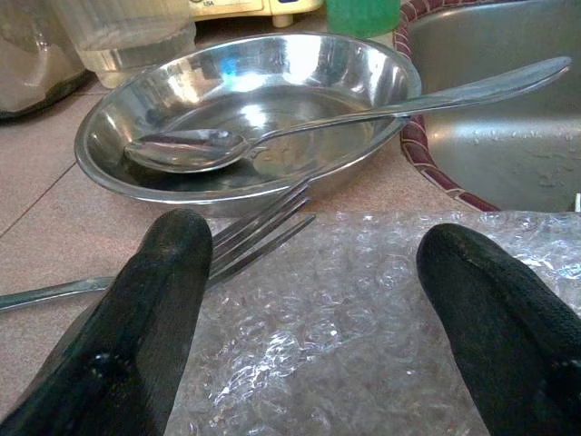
Can you tell how far the spoon at (271, 136) is from the camera in centimeters? A rough figure will do. Don't use digits.
nineteen centimetres
Can you tell how far the fork at (245, 240) is from the camera in centimeters? A rough figure will do. Don't use digits.
thirteen centimetres
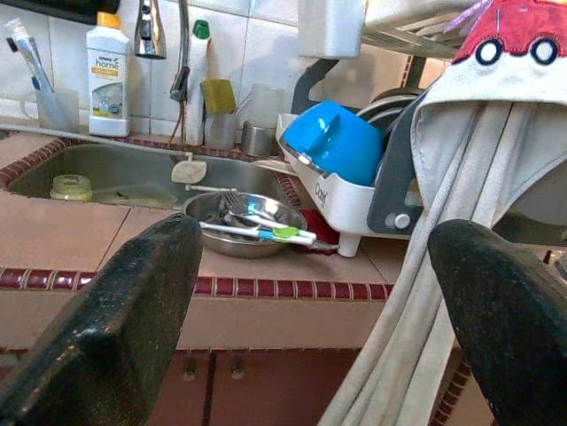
Can you tell how far the point at (424, 311) is from the camera in centimeters? A rough figure will do. Don't use digits.
thirty-four centimetres
Can you tell how far the point at (66, 131) is from the camera in centimeters? A rough figure will do. Don't use digits.
sixty-eight centimetres
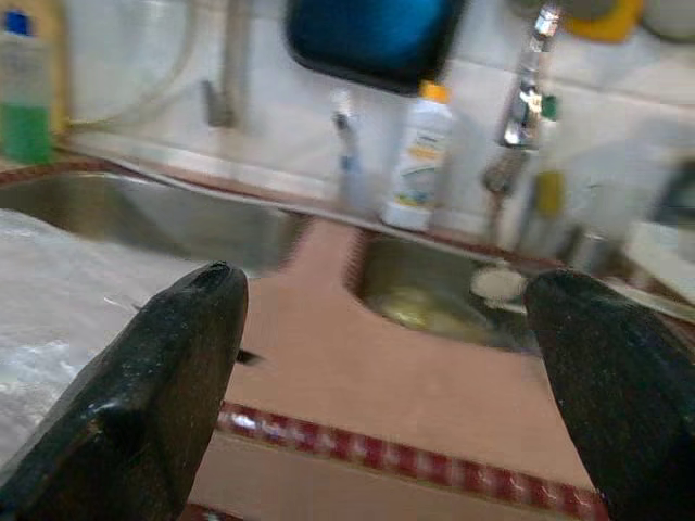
Can you tell how far the point at (479, 65) is from the camera in centimeters? A rough figure will do. Don't use digits.
sixty-eight centimetres
Can you tell how far the point at (374, 490) is from the camera in centimeters? A rough figure will do. Don't use digits.
twenty-five centimetres
